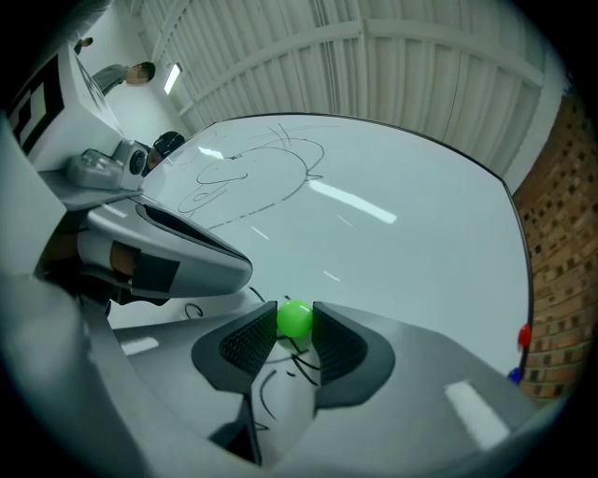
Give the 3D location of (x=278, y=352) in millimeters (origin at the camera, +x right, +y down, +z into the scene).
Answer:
(-16, 98, 98)

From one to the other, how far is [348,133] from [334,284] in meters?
0.301

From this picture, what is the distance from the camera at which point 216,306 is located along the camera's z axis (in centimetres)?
11.9

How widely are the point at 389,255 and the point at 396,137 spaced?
0.927 ft

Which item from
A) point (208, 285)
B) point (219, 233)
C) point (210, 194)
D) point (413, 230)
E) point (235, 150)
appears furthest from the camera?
point (235, 150)

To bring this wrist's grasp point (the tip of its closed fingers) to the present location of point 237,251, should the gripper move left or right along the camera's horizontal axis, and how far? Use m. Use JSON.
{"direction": "left", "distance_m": 0.038}

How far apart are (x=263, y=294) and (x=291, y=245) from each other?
5.4 cm

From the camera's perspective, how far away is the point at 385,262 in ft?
0.383

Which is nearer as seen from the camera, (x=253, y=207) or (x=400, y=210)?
(x=400, y=210)

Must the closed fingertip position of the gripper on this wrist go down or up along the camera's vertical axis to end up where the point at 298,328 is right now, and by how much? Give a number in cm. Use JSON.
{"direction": "down", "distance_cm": 1.9}

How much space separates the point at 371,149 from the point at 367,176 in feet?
0.281

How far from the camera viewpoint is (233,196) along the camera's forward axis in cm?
19.6

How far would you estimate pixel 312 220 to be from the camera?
0.152m

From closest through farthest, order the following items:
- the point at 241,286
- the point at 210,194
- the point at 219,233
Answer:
1. the point at 241,286
2. the point at 219,233
3. the point at 210,194

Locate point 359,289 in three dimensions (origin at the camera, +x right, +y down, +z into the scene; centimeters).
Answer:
(5.2, 4.6, 11.0)

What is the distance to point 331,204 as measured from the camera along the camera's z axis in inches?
6.28

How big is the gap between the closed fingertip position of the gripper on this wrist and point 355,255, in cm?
7.2

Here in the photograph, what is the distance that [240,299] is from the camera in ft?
0.394

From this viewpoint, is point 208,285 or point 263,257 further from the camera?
point 263,257

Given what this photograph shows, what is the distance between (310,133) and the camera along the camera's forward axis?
0.887 ft

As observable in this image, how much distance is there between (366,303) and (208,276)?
11.7 cm

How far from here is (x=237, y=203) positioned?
0.609ft

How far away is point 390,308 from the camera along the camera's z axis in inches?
3.84

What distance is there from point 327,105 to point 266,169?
62.11 inches

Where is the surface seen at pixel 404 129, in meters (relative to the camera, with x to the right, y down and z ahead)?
(0.261, -0.264, 0.249)

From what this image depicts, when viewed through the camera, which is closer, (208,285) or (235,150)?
(208,285)

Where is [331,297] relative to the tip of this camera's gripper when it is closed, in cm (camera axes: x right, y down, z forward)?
(3.5, -0.2, 0.4)
